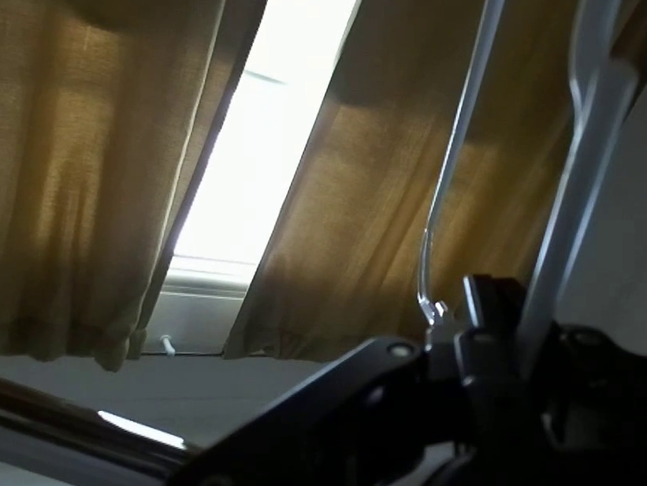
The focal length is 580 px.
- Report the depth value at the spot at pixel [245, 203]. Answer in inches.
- 53.4 in.
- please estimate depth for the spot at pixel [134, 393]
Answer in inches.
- 54.7 in.
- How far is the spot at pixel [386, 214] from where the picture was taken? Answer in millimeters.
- 1407 mm.
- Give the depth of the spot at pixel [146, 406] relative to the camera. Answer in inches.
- 55.7 in.
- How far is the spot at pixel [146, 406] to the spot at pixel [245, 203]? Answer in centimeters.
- 53.4 cm.
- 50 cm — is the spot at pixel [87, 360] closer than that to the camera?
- No.
